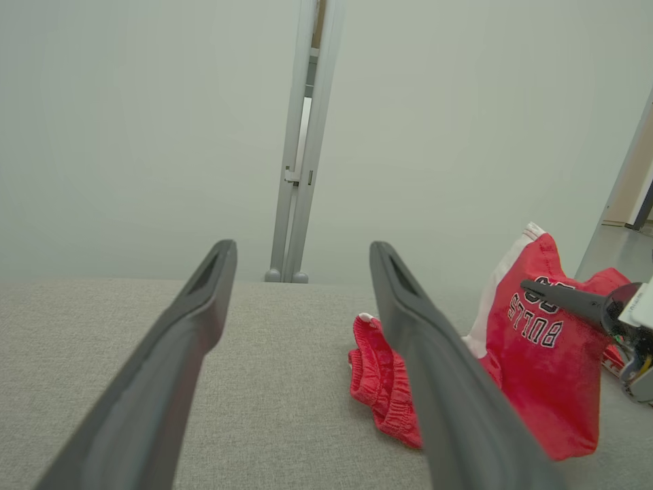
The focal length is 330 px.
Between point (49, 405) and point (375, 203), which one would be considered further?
point (375, 203)

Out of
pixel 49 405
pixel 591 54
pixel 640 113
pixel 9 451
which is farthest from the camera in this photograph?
pixel 640 113

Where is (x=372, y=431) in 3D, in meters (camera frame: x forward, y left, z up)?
(0.291, -0.039, -0.158)

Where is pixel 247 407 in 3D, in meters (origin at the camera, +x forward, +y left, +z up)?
(0.284, 0.068, -0.140)

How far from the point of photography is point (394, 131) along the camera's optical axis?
2.592 feet

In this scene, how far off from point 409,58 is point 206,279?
803mm

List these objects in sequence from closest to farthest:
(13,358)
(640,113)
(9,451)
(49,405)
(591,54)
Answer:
(9,451) → (49,405) → (13,358) → (591,54) → (640,113)

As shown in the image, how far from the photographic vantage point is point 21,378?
0.260 metres

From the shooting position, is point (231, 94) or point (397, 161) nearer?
point (231, 94)

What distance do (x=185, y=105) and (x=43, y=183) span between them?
34.0 cm

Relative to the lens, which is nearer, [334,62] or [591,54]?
[334,62]

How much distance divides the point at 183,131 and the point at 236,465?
2.072 ft

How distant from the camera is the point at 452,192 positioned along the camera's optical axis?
2.952ft

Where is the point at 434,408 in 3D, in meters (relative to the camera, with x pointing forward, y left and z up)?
(0.067, -0.021, -0.032)

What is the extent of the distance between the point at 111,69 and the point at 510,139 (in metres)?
0.941

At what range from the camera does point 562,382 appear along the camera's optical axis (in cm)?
29.1

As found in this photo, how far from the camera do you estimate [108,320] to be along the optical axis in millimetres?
352

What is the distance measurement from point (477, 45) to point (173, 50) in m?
0.667

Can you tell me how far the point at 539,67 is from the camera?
2.744ft

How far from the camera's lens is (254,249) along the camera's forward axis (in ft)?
2.664

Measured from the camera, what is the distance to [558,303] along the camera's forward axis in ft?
0.975

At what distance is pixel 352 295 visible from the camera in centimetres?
52.8

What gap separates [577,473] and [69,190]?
0.887m
